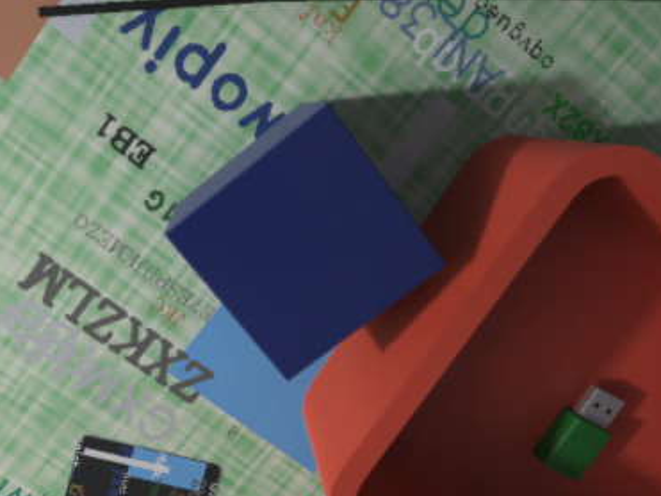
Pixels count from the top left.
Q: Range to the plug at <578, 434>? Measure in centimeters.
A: ~23.6 cm.
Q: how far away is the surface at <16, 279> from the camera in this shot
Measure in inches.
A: ~8.0 in.
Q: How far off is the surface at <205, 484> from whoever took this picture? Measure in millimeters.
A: ~230 mm.
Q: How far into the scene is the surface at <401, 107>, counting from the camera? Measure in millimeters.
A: ~214 mm.
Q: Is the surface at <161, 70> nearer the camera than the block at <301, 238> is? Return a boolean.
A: False
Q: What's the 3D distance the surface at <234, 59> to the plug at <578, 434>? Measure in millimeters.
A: ~174 mm.
